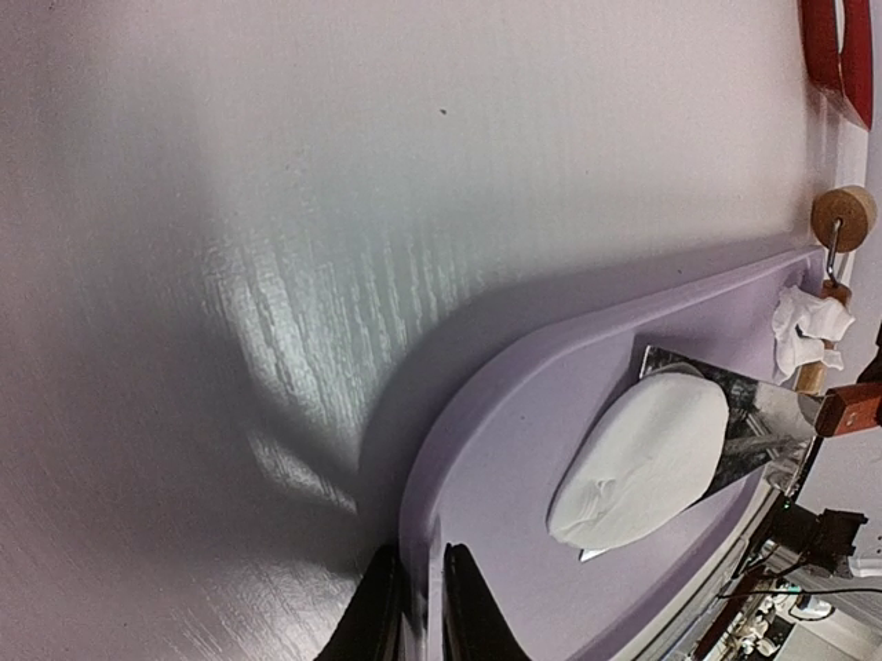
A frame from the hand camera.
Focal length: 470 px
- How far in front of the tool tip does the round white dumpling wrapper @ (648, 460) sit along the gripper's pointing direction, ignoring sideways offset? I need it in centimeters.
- Approx. 3.3 centimeters.
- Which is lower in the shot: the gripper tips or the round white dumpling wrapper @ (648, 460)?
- The gripper tips.
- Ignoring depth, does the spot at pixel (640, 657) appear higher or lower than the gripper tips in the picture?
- Lower.
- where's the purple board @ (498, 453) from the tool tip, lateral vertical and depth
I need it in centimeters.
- Right: 1.4 centimeters / up: 1.9 centimeters / forward: 1.4 centimeters.
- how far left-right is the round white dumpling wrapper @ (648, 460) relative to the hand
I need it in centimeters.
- Right: 6.5 centimeters.
